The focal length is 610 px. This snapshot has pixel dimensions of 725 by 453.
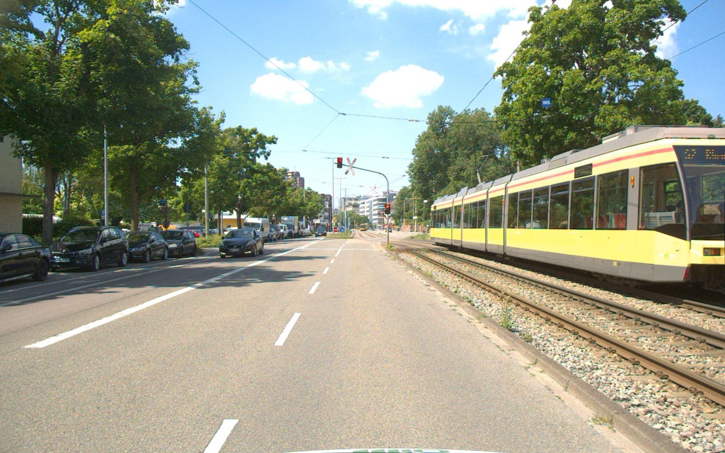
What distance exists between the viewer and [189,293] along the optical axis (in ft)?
45.4

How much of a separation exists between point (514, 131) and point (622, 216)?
26.1 m

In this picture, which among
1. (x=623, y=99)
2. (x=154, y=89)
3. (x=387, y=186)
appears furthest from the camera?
(x=387, y=186)

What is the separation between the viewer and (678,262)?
11515mm

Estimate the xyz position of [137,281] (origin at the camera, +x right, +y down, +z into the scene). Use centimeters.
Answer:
(-663, 162, 1751)

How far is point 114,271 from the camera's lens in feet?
74.9

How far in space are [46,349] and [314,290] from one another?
24.9ft

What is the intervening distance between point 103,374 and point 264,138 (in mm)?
60830

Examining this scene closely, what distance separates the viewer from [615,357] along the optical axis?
7.38 metres

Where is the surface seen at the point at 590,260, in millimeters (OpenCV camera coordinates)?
(5511, 884, 15145)

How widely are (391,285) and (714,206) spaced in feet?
26.1

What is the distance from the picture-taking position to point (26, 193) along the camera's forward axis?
40896mm

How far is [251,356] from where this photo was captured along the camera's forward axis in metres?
7.02

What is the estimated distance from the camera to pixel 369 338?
8.23 m

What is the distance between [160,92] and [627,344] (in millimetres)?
24140

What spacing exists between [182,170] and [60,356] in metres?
34.1

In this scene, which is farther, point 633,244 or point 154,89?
point 154,89

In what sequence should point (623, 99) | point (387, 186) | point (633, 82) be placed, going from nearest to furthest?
point (633, 82)
point (623, 99)
point (387, 186)

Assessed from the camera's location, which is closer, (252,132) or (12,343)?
(12,343)

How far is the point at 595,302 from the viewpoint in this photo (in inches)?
485

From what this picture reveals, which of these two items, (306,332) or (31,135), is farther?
(31,135)

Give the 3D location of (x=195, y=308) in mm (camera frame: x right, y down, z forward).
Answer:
(-3197, 1512, 11291)

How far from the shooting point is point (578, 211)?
1612 cm
